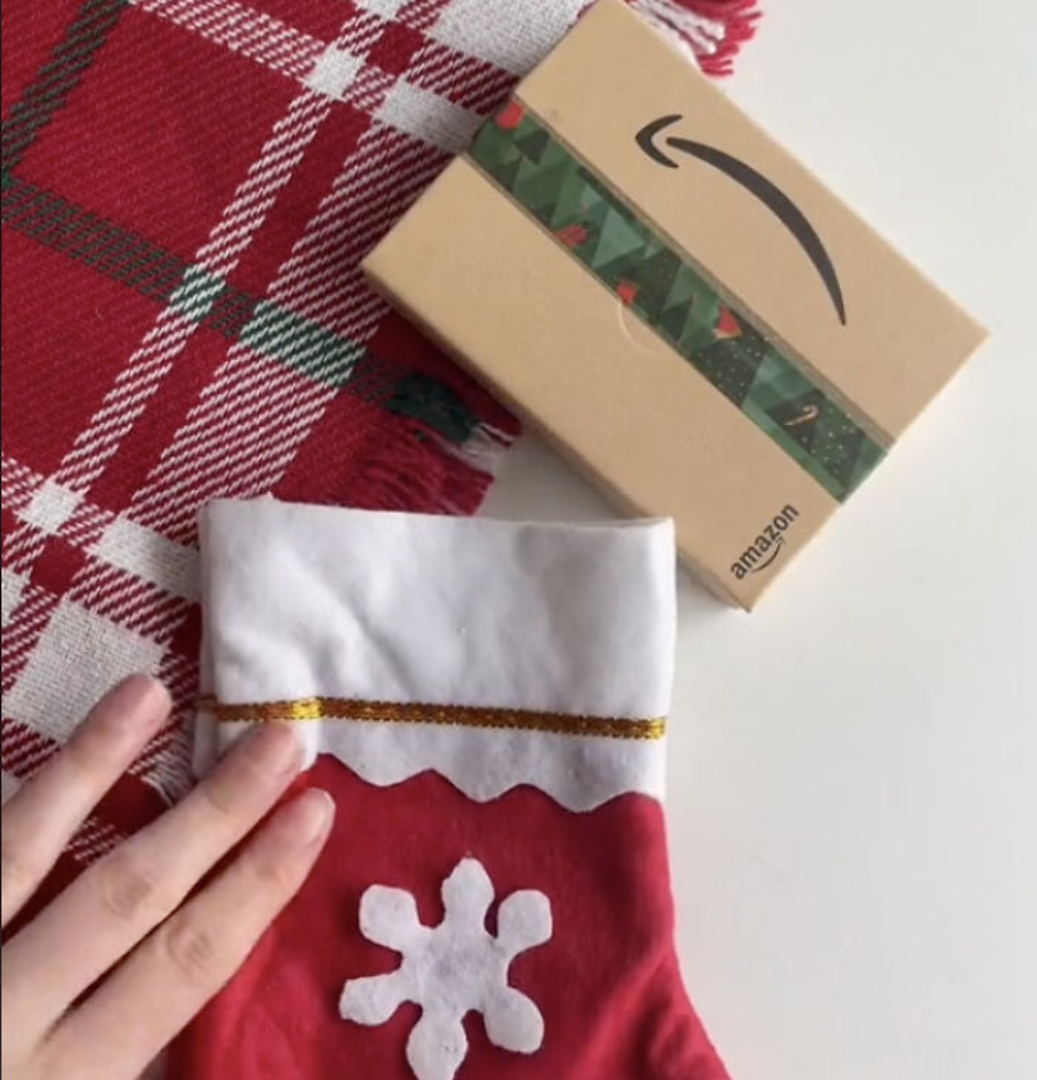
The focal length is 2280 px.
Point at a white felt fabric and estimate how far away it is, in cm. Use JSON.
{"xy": [445, 637], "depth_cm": 51.3}
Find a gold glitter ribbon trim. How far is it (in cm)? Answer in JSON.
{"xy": [440, 716], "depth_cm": 51.4}
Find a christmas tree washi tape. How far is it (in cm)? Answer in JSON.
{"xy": [673, 298], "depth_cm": 51.4}
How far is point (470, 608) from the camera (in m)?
0.51
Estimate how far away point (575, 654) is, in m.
0.51
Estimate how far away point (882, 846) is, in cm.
53.0
